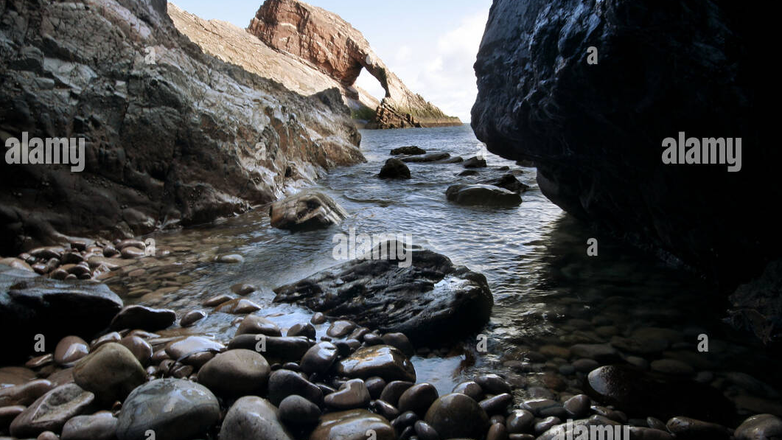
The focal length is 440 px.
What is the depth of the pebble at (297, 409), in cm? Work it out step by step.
Endpoints: (277, 411), (321, 411)
Physical size ~ 22.2 cm
Size in pixels = 321 - 277 = 44 px
Depth = focal length * physical size / size in pixels = 440 * 22.2 / 44 = 222.0 cm
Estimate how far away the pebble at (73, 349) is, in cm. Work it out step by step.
Endpoints: (54, 351), (89, 351)
Physical size ~ 24.5 cm
Size in pixels = 89 - 54 = 35 px
Depth = focal length * physical size / size in pixels = 440 * 24.5 / 35 = 308.0 cm
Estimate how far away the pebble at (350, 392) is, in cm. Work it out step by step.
Endpoints: (323, 398), (369, 392)
Physical size ~ 25.6 cm
Size in pixels = sqrt((369 - 323)**2 + (398 - 392)**2) = 46 px
Depth = focal length * physical size / size in pixels = 440 * 25.6 / 46 = 244.9 cm
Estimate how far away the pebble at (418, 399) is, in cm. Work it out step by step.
Endpoints: (399, 398), (437, 398)
Physical size ~ 20.9 cm
Size in pixels = 437 - 399 = 38 px
Depth = focal length * physical size / size in pixels = 440 * 20.9 / 38 = 242.0 cm
